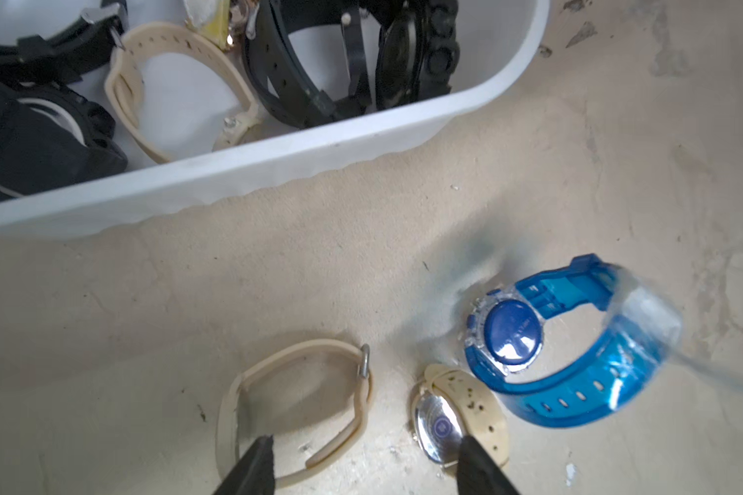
Q: Which object is closer to the gripper's fingertips in 3D space, the cream watch at <158, 38> or the blue watch at <582, 393>?
A: The blue watch
Q: If the robot picked up the white storage box at <503, 5>, would it need to carry it left or right to reach the cream watch at <158, 38>?
A: Left
Q: To get the white storage box at <503, 5> onto the blue watch at <582, 393>, is the required image direction down or up?
A: Down
